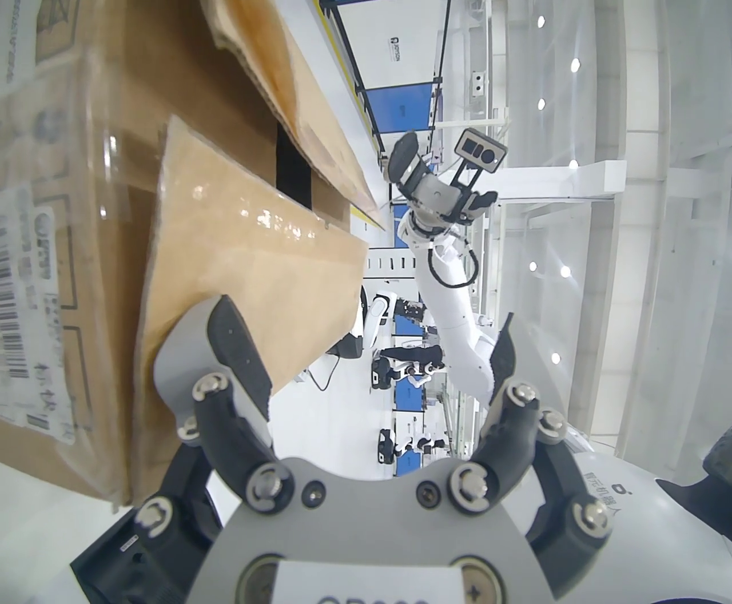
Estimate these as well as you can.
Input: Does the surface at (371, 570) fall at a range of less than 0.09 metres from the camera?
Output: Yes
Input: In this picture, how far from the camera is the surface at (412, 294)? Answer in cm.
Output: 327.7 centimetres
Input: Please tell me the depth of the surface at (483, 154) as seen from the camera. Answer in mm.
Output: 364 millimetres
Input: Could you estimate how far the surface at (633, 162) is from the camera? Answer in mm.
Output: 3881 millimetres
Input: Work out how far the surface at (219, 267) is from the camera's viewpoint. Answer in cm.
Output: 11.0 centimetres
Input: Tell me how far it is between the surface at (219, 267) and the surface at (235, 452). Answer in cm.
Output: 7.2 centimetres
